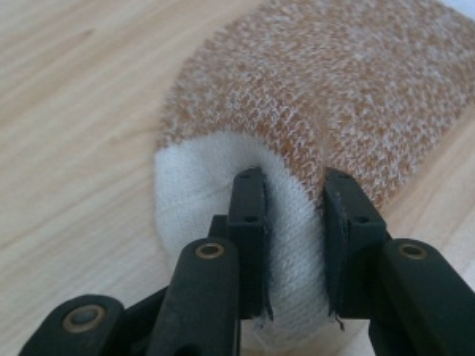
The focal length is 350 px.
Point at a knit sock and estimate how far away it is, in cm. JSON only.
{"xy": [332, 83], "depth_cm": 11.7}
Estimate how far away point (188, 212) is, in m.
0.10
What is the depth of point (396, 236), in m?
0.12
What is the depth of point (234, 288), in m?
0.06
